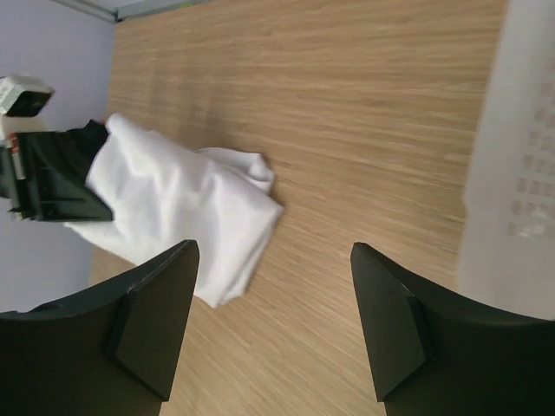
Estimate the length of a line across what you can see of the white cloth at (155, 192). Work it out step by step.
Physical size ≈ 21.8 cm
Endpoints: (93, 163), (266, 244)
Size in the image = √((266 − 93)² + (244 − 163)²) = 191 px
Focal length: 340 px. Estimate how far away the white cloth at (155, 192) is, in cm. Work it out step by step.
Distance = focal length × physical size / size in the image = 340 × 21.8 / 191 = 38.8 cm
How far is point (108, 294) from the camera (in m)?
0.085
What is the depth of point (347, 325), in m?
0.316
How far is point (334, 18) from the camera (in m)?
0.325
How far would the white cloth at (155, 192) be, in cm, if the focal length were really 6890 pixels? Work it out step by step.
Distance = focal length × physical size / size in the image = 6890 × 21.8 / 191 = 786.4 cm
